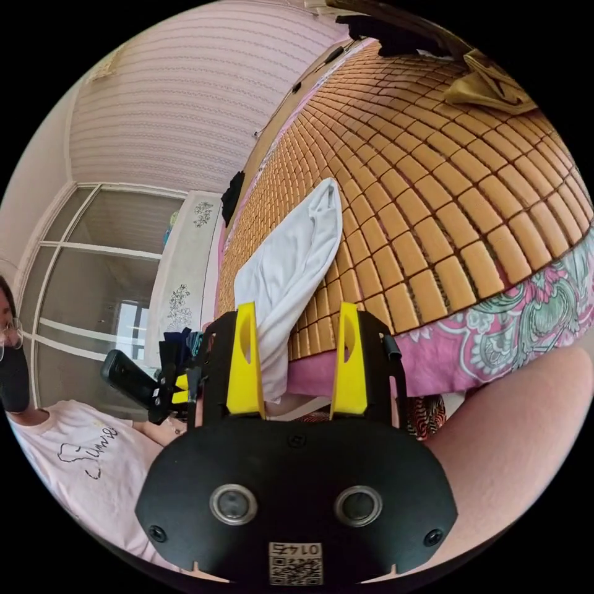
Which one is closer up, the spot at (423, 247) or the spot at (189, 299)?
The spot at (423, 247)
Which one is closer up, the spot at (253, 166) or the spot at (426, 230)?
The spot at (426, 230)
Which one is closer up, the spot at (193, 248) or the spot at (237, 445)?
The spot at (237, 445)
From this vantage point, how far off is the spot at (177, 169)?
1430 mm
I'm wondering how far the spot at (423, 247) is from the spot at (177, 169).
2581 mm
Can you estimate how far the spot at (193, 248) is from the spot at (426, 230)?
1825 mm
